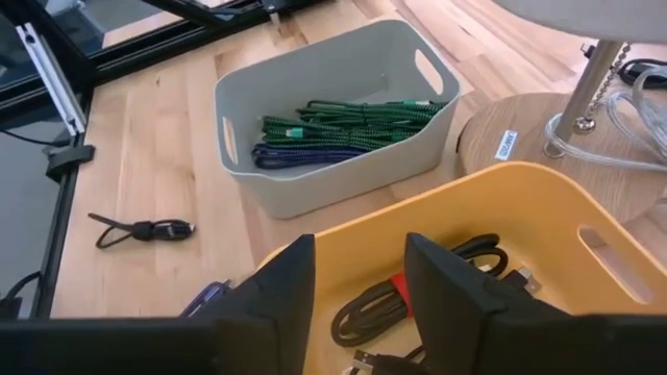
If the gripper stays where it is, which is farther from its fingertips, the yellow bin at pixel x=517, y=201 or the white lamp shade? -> The yellow bin.
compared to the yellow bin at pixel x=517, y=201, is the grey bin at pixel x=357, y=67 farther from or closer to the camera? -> Farther.
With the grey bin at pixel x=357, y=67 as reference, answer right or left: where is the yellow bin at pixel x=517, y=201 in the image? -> Right.
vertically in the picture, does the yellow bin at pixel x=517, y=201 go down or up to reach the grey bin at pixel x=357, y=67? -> Up.
